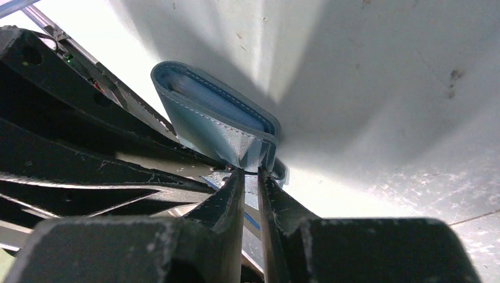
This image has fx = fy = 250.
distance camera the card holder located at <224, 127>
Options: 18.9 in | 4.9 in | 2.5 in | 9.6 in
4.9 in
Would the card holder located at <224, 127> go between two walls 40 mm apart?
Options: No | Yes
No
